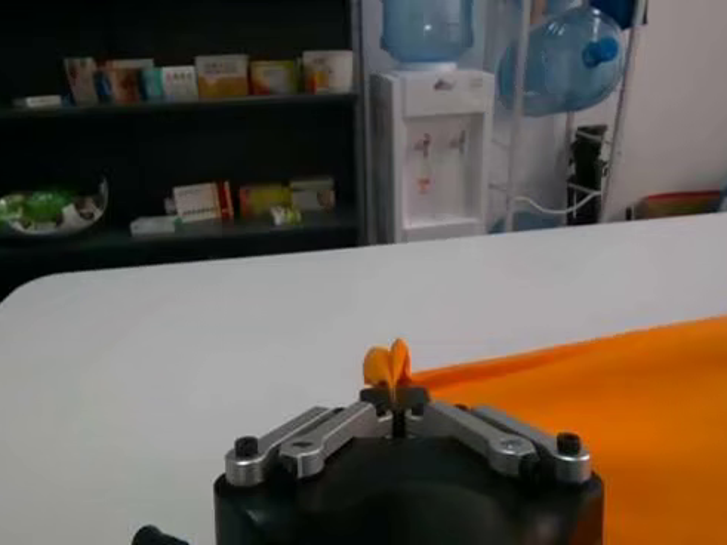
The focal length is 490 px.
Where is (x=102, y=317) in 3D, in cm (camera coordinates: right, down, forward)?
(-20.4, 3.5, 38.2)

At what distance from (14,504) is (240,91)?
4.714 ft

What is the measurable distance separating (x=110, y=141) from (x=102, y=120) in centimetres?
6.5

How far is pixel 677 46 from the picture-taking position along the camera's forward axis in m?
1.778

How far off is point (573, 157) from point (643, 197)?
17.62 inches

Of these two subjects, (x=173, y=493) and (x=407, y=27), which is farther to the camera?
(x=407, y=27)

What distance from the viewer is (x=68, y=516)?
0.219m

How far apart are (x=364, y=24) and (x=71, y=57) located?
0.900m

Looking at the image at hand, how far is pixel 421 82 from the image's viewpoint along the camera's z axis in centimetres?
129.7

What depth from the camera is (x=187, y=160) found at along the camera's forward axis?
1.629m

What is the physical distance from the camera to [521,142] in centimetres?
183.3

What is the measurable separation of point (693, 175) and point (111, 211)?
2.286 metres

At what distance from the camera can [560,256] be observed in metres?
0.441

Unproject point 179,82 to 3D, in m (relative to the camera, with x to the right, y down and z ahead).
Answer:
(-0.550, -0.570, 1.463)

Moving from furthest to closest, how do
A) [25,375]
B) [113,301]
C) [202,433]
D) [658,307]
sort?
1. [113,301]
2. [658,307]
3. [25,375]
4. [202,433]

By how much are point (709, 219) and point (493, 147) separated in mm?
1305

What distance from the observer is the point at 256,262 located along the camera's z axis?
0.462m

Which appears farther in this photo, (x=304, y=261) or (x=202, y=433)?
(x=304, y=261)

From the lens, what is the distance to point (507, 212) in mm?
1596

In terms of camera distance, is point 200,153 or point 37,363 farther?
point 200,153

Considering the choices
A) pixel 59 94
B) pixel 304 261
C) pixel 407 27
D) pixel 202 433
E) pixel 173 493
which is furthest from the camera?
pixel 59 94

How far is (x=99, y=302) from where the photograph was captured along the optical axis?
402 millimetres

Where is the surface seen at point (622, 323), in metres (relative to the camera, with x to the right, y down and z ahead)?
(0.182, 0.036, 0.337)
